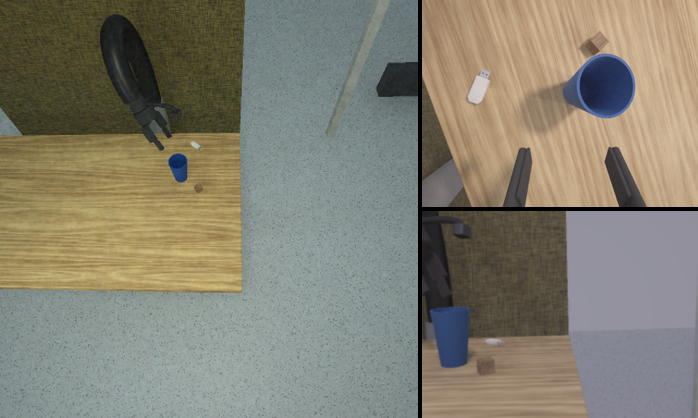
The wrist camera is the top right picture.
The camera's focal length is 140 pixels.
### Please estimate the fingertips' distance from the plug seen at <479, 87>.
Around 16.7cm.

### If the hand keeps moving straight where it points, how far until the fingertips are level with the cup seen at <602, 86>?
Around 11.0cm.

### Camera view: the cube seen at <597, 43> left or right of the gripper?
Right.

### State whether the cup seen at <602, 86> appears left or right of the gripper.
Right.

